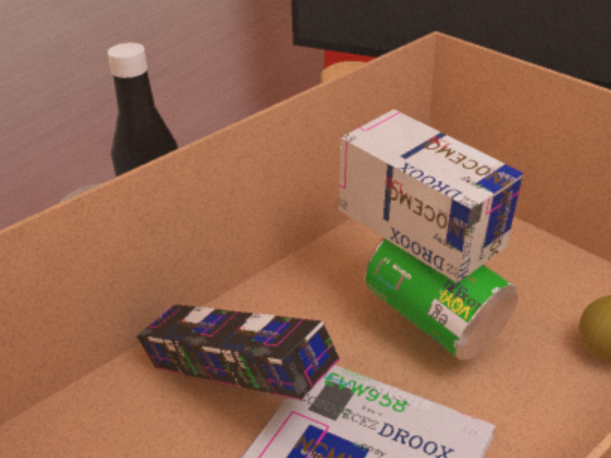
Operator: Is the box at pixel (427,193) at less than 30 centimeters from the camera?
Robot: no
Operator: Nearer to camera: pixel (394,211), or pixel (54,195)?
Robot: pixel (394,211)
Operator: Not the pixel distance, the real one: how far is the box at pixel (427,193) from pixel (367,42)?
Robot: ~45.4 centimeters
Operator: Pixel (66,337) from the can at pixel (442,300), distance?
Robot: ~30.6 centimeters
Operator: the camera and pixel (66,337) more than 50 centimeters apart?
Robot: yes
Operator: Range to the can at pixel (442,300)?
Robot: ~61.9 centimeters
Operator: So how far away from us is pixel (336,132) in this picture?
Robot: ~77.0 centimeters
Operator: Quick check: how far is pixel (394,211) from pixel (54,195)?
Robot: ~52.9 centimeters
